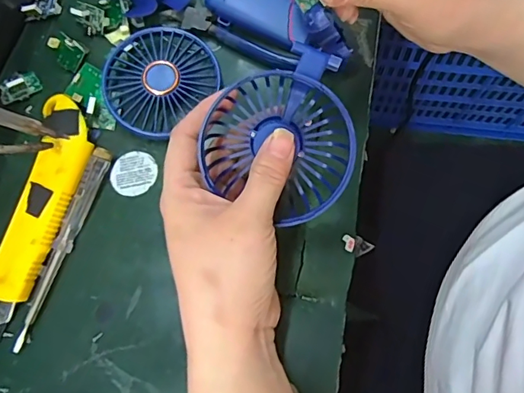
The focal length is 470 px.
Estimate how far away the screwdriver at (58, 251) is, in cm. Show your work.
Edge pixels: (106, 149), (15, 353)
Actual size parallel to the image plane ~ 15.3 cm
Apparent size = sqrt((106 - 15)**2 + (353 - 149)**2) = 223 px
Depth = focal length * actual size / apparent size = 470 * 15.3 / 223 = 32.2 cm
